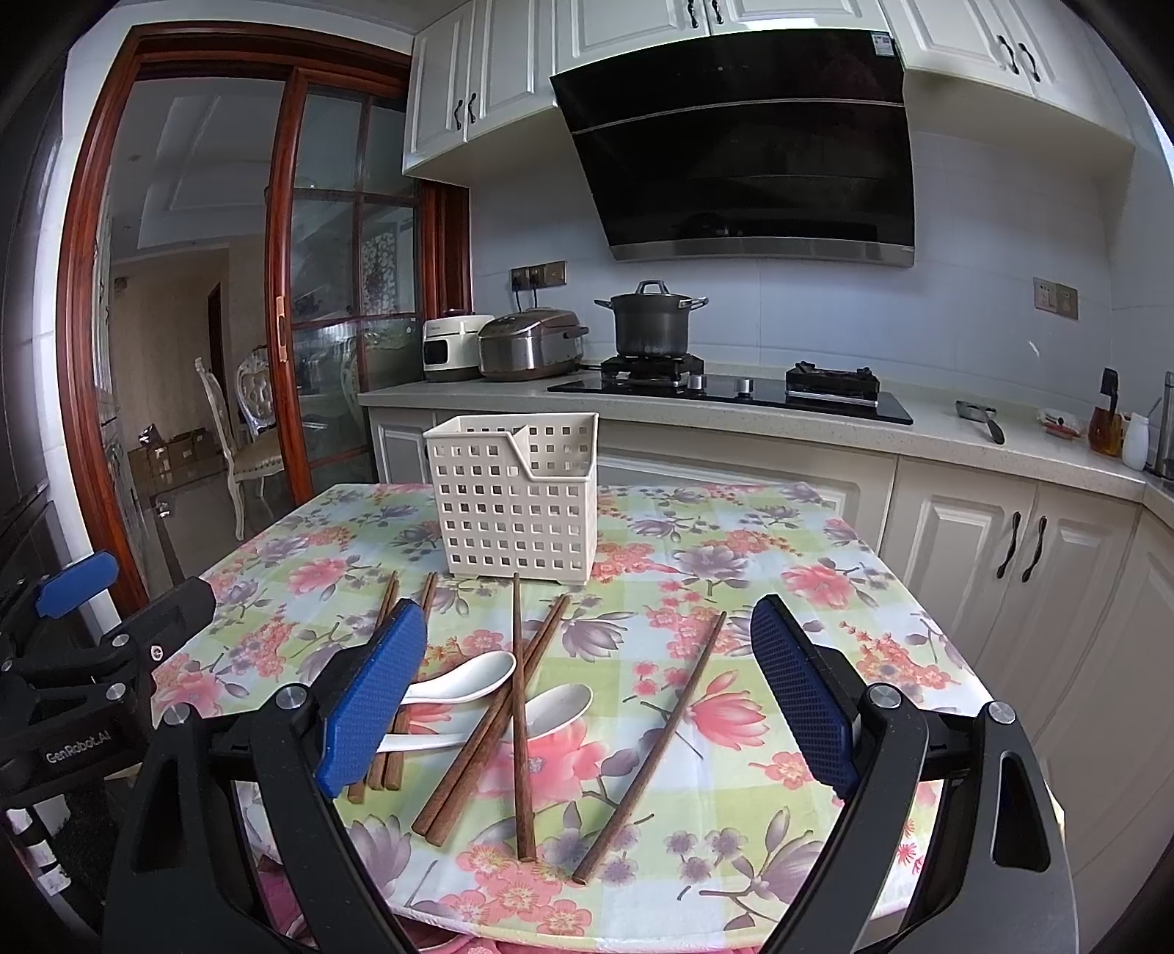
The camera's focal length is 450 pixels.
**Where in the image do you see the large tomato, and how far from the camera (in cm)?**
This image doesn't seem to have a large tomato in it.

**Can you tell how far the floral table @ (771,558) is from the camera (cm)? Reply in plain English.**
Seen from the camera, the floral table @ (771,558) lies at a depth of 45.3 cm.

